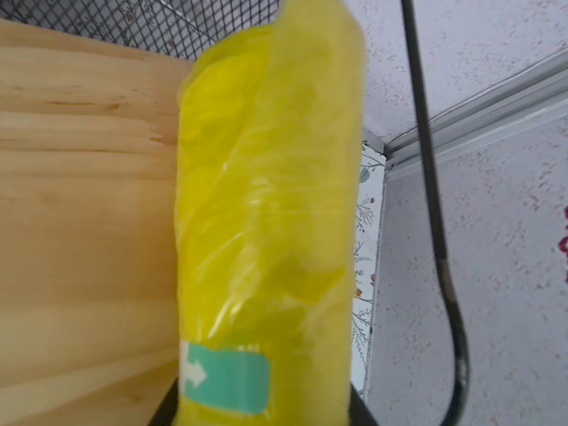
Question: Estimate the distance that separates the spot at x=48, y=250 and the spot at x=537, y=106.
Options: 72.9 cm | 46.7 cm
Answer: 46.7 cm

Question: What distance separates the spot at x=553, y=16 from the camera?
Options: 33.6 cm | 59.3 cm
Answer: 33.6 cm

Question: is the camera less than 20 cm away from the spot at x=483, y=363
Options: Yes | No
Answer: No

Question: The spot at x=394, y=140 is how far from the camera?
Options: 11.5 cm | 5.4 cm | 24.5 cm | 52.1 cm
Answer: 52.1 cm

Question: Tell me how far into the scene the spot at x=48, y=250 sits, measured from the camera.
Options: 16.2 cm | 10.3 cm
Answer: 10.3 cm

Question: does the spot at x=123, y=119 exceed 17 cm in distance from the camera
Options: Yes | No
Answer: No

